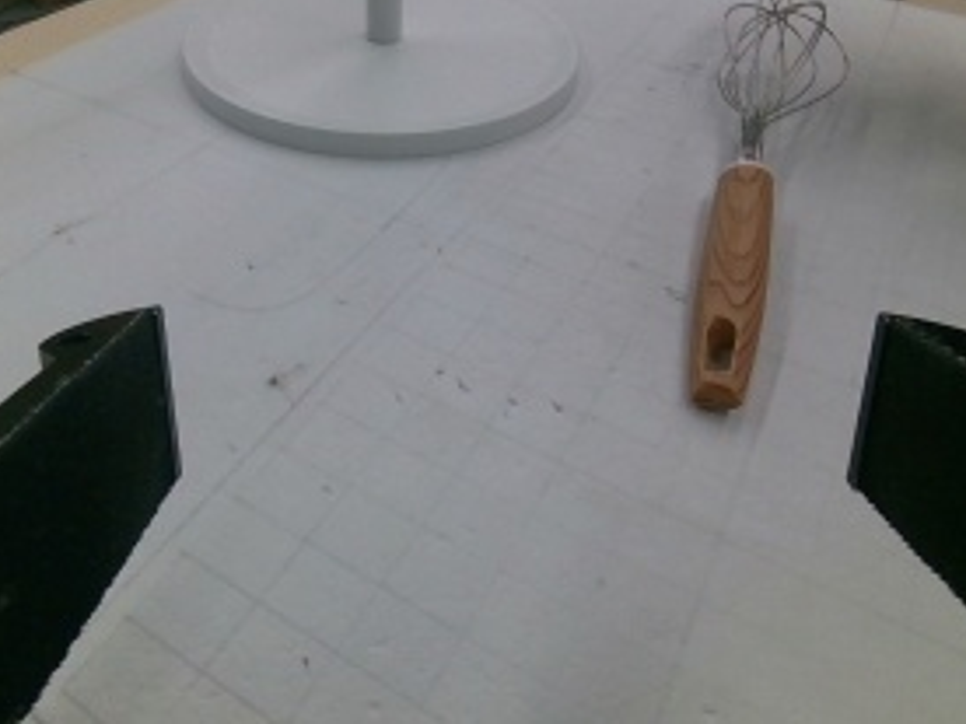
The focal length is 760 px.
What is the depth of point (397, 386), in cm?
24.4
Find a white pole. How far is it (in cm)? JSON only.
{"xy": [390, 29], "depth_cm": 40.2}
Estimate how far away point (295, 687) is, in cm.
17.4
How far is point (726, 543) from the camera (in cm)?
20.7
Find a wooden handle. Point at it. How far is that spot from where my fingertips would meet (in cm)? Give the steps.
Where the fingertips would meet: pixel (502, 354), depth: about 11.4 cm
Wooden handle: pixel (740, 239), depth: about 27.6 cm
Forward = object depth - fingertip depth = 27.6 - 11.4 = 16.2 cm
Right of the fingertips: about 10.0 cm
Down from the fingertips: about -3.1 cm
Distance = sqrt(forward^2 + right^2 + down^2) = sqrt(16.2^2 + 10.0^2 + (-3.1)^2) = 19.3 cm
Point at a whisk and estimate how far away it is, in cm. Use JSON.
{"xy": [785, 68], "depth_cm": 43.9}
